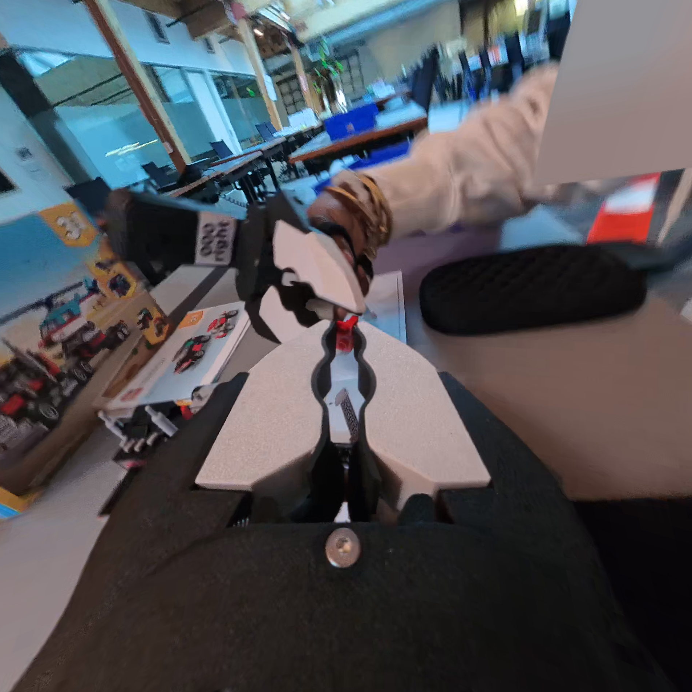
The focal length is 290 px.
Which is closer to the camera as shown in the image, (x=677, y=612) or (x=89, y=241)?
(x=677, y=612)

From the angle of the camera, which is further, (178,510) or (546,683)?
(178,510)

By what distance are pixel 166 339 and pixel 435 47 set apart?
2.384 metres

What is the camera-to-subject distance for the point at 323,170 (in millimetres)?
1809

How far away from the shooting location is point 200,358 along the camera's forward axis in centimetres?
36.3

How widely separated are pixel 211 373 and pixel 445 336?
255 mm

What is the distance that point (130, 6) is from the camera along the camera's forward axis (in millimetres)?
4419

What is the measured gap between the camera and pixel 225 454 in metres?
0.069

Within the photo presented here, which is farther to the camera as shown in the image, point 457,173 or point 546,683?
point 457,173

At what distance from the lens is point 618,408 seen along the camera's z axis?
0.185m

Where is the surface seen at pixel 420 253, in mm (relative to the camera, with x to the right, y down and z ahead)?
(108, -135, 428)

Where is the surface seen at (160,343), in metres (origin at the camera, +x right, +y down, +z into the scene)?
(-0.261, -0.004, 0.411)

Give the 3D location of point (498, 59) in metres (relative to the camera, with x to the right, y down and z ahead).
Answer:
(2.139, -4.017, 4.113)

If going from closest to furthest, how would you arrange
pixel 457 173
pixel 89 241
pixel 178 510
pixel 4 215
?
1. pixel 178 510
2. pixel 457 173
3. pixel 89 241
4. pixel 4 215

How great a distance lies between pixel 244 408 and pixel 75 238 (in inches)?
15.13

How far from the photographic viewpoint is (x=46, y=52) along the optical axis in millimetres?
3460

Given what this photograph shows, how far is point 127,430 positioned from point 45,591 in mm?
108

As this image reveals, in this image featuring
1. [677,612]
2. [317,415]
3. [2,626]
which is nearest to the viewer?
[317,415]

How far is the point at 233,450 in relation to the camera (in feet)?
0.230

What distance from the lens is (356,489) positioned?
187 mm

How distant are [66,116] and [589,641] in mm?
6185

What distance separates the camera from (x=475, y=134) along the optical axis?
0.280 metres

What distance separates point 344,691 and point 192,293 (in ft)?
2.016
